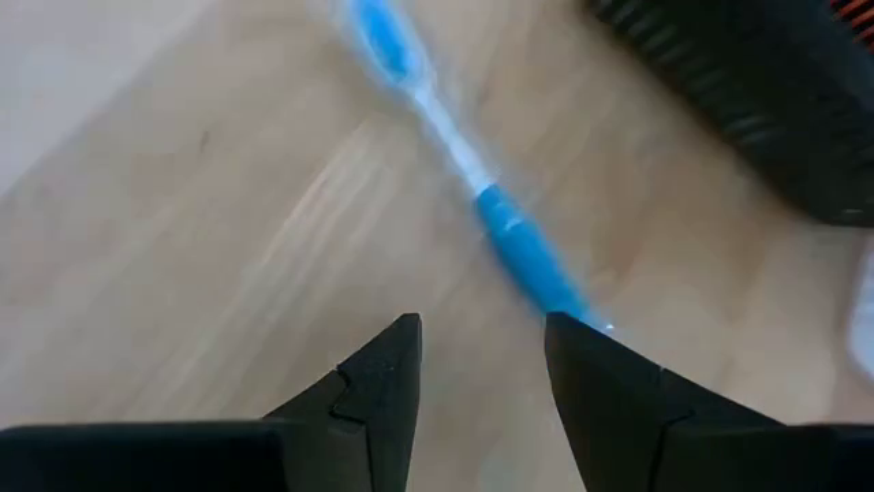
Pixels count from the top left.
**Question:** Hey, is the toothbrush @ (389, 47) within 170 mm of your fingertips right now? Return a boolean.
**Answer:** True

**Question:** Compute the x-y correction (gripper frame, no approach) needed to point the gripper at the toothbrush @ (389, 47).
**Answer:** Left by 25 mm and up by 67 mm

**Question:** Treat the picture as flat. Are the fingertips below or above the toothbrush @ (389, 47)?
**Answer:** Below

